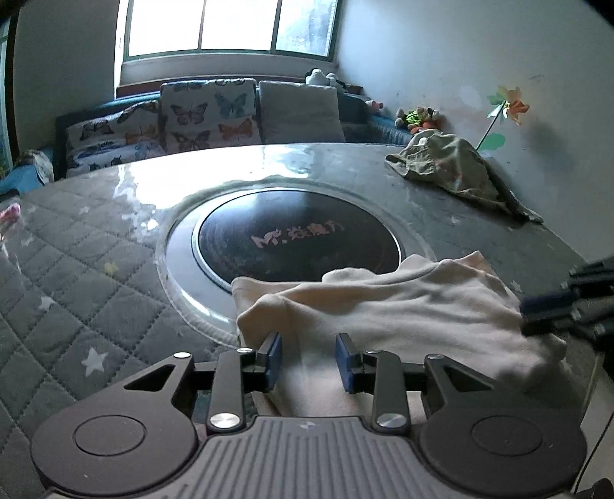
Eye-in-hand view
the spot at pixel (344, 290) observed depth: 20.3 cm
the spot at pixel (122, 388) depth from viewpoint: 6.8 cm
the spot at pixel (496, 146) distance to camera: 128.7 cm
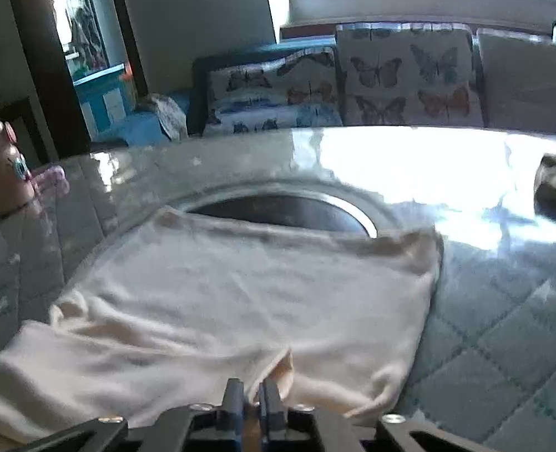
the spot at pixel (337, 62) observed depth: 176.1 cm
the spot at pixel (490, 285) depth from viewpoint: 27.5 cm
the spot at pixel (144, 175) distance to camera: 59.0 cm
